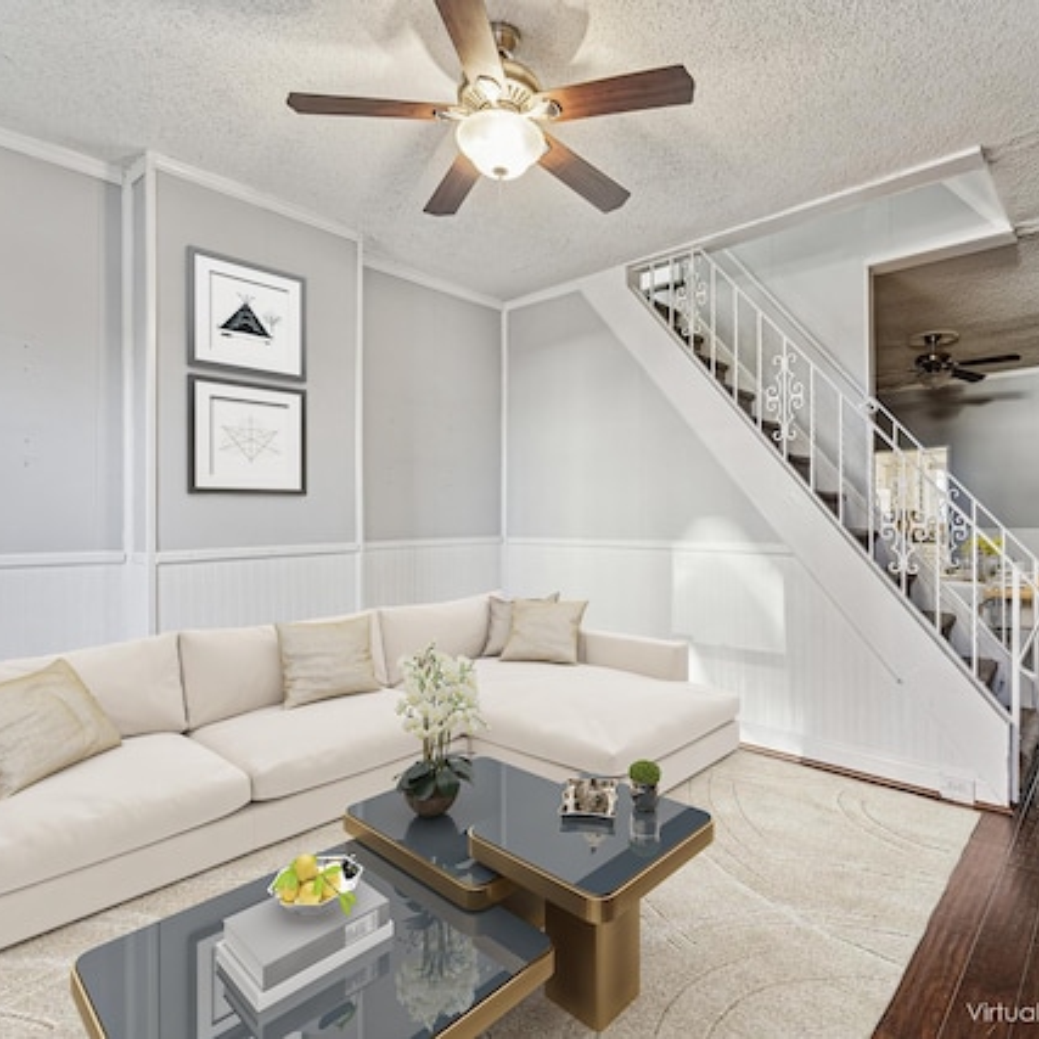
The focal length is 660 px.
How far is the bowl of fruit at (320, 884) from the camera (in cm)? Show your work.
Opposite edges: (268, 883), (360, 883)
Physical size ~ 21.5 cm
Size in the image = 360 - 268 = 92 px
Depth = focal length * physical size / size in the image = 660 * 21.5 / 92 = 154.2 cm
